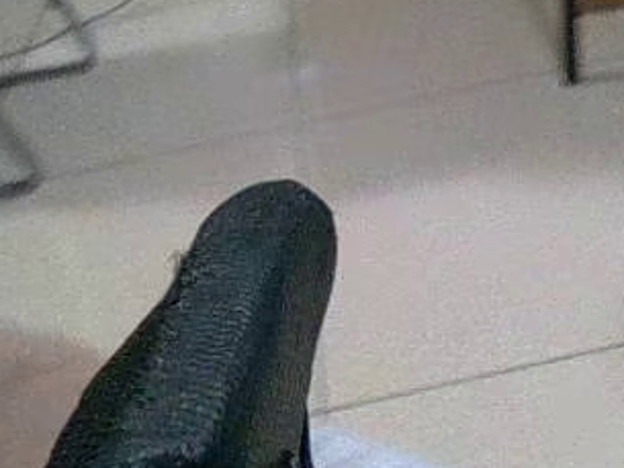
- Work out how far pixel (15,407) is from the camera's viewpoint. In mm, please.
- 513 millimetres
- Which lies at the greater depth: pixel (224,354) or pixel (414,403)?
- pixel (414,403)
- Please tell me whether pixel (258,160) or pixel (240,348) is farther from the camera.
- pixel (258,160)
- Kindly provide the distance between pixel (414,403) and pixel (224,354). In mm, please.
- 843 millimetres
